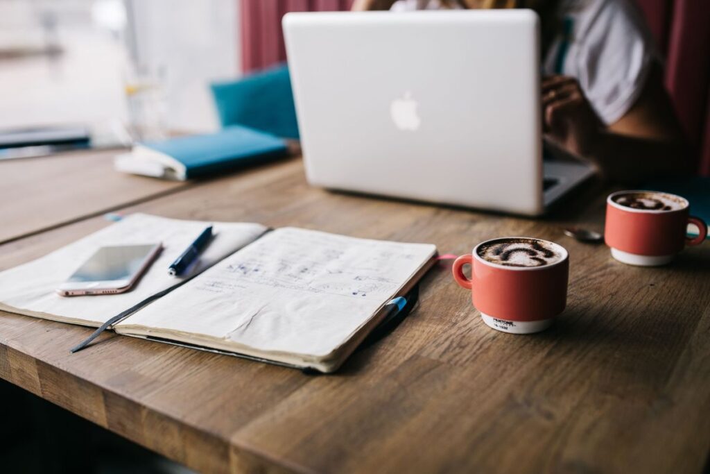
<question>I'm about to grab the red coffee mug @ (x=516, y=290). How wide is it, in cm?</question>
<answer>8.4</answer>
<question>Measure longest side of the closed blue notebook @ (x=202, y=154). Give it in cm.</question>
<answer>21.2</answer>
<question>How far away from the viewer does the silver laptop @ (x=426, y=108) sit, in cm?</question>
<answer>93.0</answer>
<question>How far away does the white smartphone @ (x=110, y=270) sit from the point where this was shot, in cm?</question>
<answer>81.8</answer>
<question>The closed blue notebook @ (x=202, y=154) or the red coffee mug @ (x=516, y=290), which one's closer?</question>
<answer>red coffee mug</answer>
